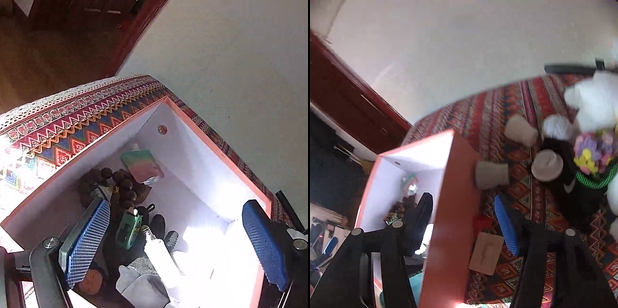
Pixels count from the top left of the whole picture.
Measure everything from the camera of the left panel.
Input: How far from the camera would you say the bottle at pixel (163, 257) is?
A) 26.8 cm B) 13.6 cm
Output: A)
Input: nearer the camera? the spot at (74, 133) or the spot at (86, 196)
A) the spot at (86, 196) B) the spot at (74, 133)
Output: A)
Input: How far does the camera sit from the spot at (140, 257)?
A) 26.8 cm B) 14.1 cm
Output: A)
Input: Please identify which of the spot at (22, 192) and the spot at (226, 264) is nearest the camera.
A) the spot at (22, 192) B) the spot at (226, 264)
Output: A)
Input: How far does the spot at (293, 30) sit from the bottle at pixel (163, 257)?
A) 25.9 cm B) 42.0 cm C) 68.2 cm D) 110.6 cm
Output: C)
